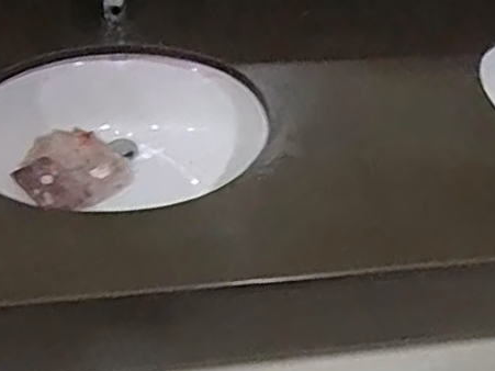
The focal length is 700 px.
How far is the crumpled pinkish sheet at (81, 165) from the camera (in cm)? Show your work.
Opposite edges: (11, 173), (131, 172)
Real size ≈ 20.3 cm
Apparent size = √((131 − 11)² + (173 − 172)²) = 120 px
Distance from the camera = focal length × real size / apparent size = 700 × 20.3 / 120 = 118.4 cm
